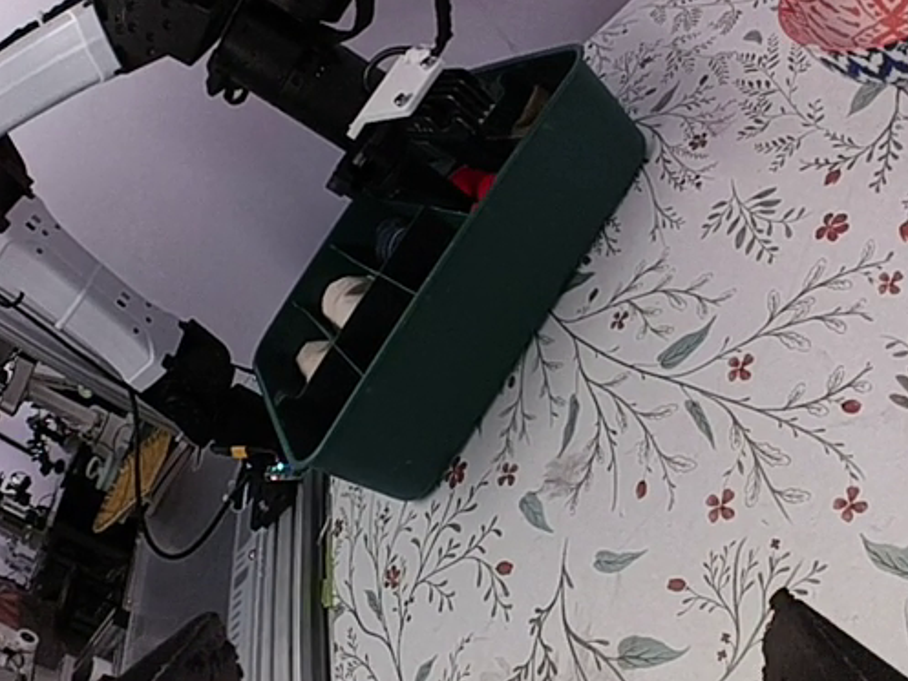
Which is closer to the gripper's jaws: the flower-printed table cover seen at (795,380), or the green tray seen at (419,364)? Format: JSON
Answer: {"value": "flower-printed table cover"}
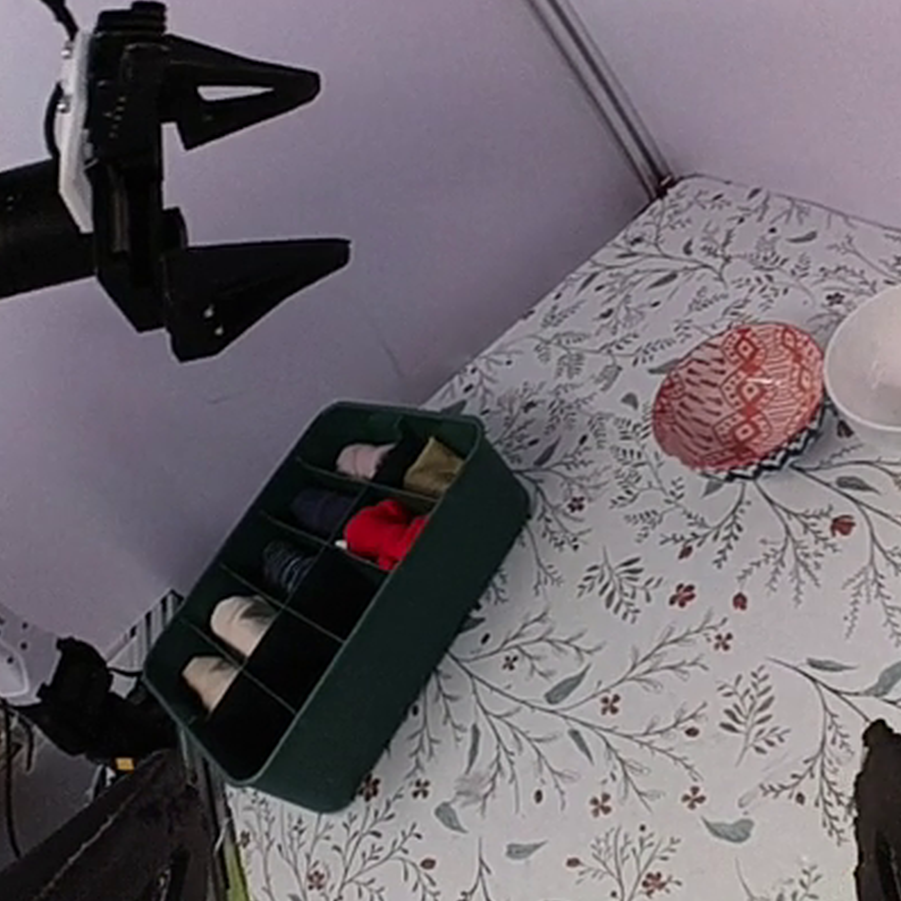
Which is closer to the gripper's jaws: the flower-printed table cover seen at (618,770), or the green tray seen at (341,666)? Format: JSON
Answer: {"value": "flower-printed table cover"}
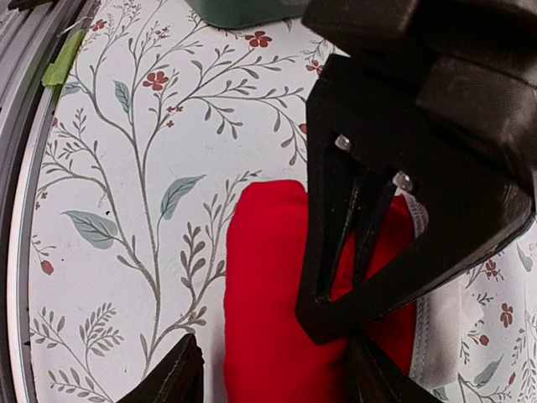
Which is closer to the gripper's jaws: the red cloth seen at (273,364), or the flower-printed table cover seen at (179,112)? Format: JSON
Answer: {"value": "red cloth"}
